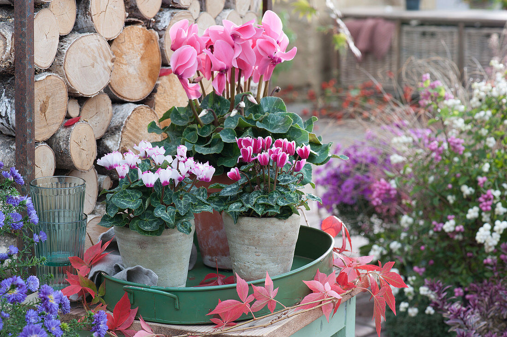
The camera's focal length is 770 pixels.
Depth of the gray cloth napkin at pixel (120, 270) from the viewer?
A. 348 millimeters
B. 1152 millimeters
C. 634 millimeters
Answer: B
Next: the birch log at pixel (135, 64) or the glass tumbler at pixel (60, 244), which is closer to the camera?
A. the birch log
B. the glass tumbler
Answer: B
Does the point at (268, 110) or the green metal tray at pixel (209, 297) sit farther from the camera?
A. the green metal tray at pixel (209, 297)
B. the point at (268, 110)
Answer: B
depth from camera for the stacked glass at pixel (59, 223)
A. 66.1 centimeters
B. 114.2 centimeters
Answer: B
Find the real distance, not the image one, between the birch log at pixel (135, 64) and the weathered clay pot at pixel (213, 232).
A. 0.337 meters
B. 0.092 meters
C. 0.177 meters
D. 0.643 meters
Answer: A
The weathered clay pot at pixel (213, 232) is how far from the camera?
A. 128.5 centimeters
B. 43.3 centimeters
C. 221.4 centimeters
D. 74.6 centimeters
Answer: A
